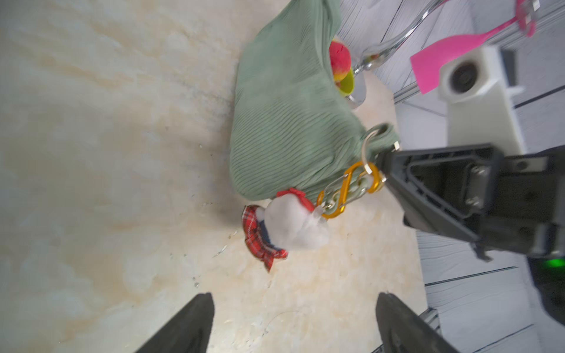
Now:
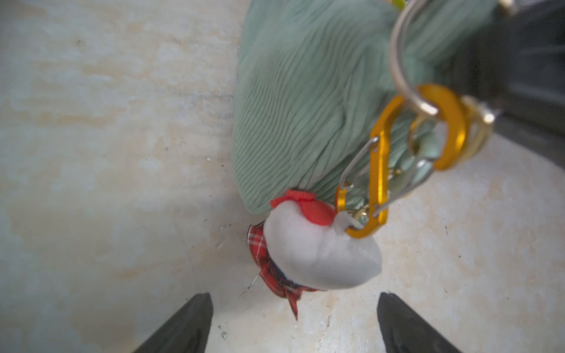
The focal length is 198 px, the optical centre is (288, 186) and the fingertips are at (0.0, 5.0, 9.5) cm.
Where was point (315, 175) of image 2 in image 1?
[308, 183]
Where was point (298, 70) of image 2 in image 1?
[313, 127]
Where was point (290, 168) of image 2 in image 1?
[293, 175]
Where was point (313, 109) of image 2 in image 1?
[315, 148]
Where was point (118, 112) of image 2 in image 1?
[125, 81]
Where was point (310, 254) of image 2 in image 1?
[299, 226]
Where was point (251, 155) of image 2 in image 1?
[257, 159]
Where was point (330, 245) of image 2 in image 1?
[309, 222]
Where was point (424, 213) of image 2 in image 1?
[338, 223]
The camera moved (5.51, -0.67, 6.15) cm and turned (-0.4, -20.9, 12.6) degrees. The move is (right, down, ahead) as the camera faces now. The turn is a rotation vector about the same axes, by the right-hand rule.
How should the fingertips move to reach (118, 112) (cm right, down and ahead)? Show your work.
Match in image 1: (125, 81)
Lens distortion: small
With the camera's turn undone = (125, 81) rotated by (0.4, 20.9, -12.6) degrees = (207, 124)
Parallax in x = 207 - 118 = 89 px
Pixels from centre = 207 - 288 = -81 px
Depth = (focal length * move right - pixels from centre * move ahead) / parallax = (198 * 5.51 - (-81) * 6.15) / 89 = (1090.98 - (-498.15)) / 89 = 1589.13 / 89 = 17.9 cm
Right of the camera: about -15.5 cm
Down from the camera: about -6.3 cm
Offset = (right, down, depth) - fingertips = (-15.5, -6.3, 17.9) - (0.0, 5.0, 9.5) = (-15.5, -11.3, 8.4) cm
Would the fingertips close on that exact spot? no
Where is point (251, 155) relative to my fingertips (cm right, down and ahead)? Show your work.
Match in image 1: (257, 159)
Lens distortion: small
With the camera's turn undone = (257, 159) rotated by (0.4, 20.9, -12.6) degrees = (324, 157)
Parallax in x = 324 - 251 = 73 px
Pixels from centre = 324 - 288 = 36 px
Depth = (focal length * move right - pixels from centre * move ahead) / parallax = (198 * 5.51 - 36 * 6.15) / 73 = (1090.98 - 221.4) / 73 = 869.58 / 73 = 11.9 cm
Right of the camera = (x - centre x) * depth / focal length = (251 - 288) * 11.9 / 198 = -2.2 cm
Down from the camera = (y - centre y) * depth / focal length = (155 - 186) * 11.9 / 198 = -1.9 cm
Offset = (right, down, depth) - fingertips = (-2.2, -1.9, 11.9) - (0.0, 5.0, 9.5) = (-2.2, -6.9, 2.4) cm
Would the fingertips close on that exact spot? no
